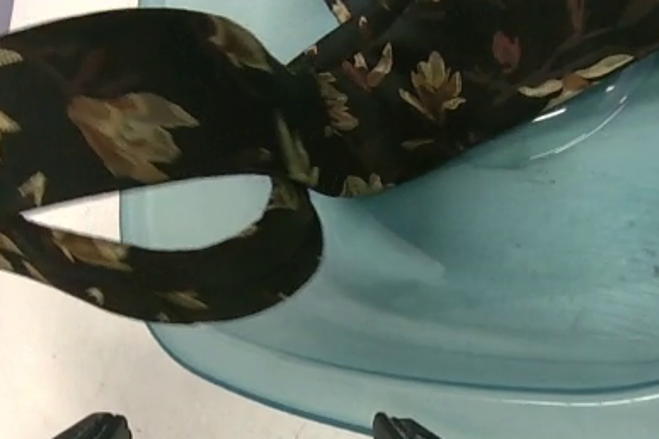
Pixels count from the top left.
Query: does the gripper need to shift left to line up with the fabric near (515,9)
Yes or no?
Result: no
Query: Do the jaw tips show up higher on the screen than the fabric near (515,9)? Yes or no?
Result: no
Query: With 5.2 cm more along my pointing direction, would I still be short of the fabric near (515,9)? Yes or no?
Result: yes
